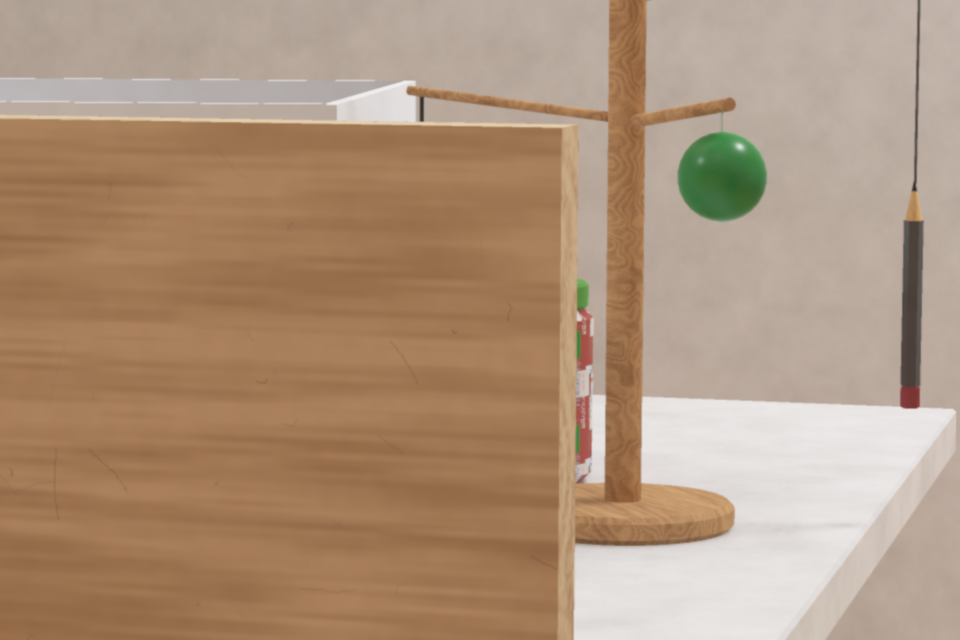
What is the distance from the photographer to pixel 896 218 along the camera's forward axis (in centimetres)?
385.0

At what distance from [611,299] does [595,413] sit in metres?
0.440

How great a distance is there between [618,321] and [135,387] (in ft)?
2.307

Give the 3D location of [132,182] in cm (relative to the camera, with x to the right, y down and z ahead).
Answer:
(-9.6, -3.8, 82.8)

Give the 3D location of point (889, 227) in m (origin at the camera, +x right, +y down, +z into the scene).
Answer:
(0.526, -0.119, 3.855)

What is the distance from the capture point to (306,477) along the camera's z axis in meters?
0.824

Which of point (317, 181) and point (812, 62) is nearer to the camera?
point (317, 181)

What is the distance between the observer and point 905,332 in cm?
154.0

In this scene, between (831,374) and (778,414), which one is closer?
(778,414)

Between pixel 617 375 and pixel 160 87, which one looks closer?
pixel 617 375

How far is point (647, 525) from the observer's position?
1480 millimetres

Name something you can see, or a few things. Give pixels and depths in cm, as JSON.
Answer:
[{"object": "ball", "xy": [722, 176], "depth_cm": 140.7}]

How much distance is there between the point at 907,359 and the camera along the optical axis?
1.541 meters

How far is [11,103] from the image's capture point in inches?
54.91

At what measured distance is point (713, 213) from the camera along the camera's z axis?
141.8 centimetres

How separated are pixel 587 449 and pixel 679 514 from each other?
0.592ft

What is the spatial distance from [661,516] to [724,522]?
0.040 metres

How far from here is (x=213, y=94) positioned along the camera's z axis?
5.788ft
